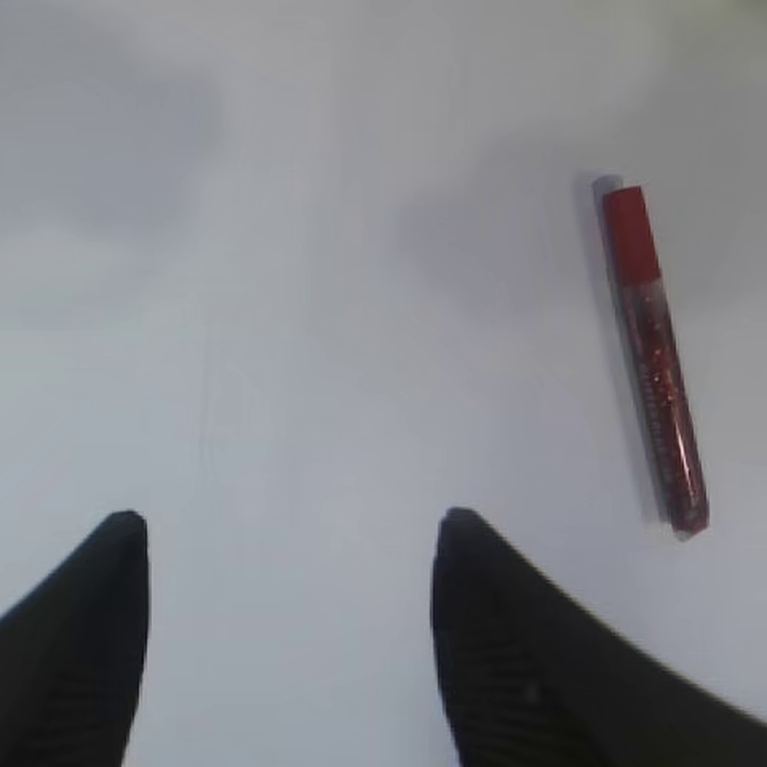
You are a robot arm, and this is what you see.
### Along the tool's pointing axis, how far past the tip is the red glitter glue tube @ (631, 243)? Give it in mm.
Roughly 163 mm.

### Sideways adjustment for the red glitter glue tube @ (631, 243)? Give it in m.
0.116 m to the right.

